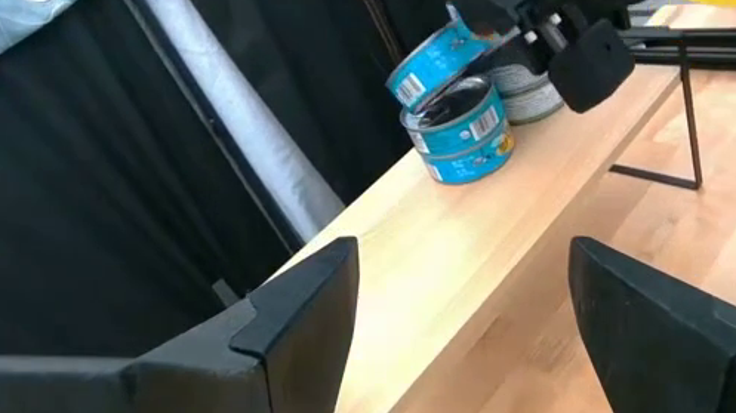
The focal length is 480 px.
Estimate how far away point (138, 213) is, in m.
1.118
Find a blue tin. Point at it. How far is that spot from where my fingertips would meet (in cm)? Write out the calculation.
Where the fingertips would meet: pixel (458, 264), depth ≈ 11.0 cm
Blue tin: pixel (464, 116), depth ≈ 38.0 cm
Forward = object depth − fingertip depth = 38.0 − 11.0 = 27.0 cm
Right of the fingertips ≈ 3.0 cm
Down from the fingertips ≈ -7.0 cm
Total distance = √(forward² + right² + down²) = √(27.0² + 3.0² + (-7.0)²) = 28.1 cm
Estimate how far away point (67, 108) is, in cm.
98.0
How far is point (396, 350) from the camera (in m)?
0.313
